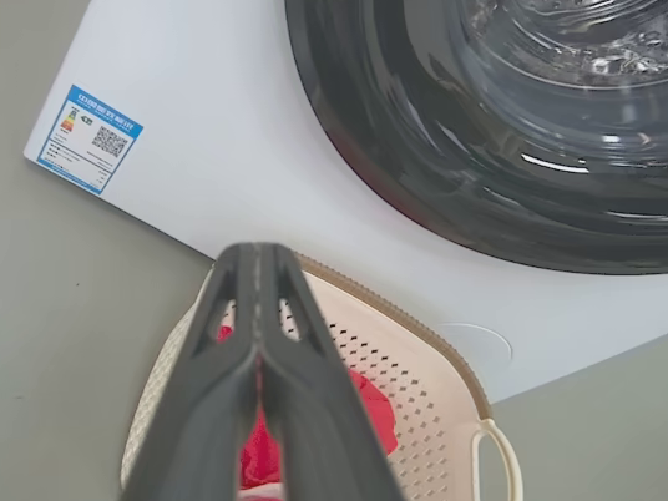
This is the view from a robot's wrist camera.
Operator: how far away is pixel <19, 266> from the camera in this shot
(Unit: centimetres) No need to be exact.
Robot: It's about 57 cm away.
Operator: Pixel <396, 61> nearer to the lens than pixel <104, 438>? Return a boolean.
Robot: True
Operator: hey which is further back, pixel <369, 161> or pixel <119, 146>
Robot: Pixel <119, 146>, by depth.
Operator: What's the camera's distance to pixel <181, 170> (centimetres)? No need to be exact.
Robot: Around 59 cm.
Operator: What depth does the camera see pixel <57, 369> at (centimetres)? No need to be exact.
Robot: Its depth is about 54 cm.
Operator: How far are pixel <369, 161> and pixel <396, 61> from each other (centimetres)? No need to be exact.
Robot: Straight line: 9 cm.
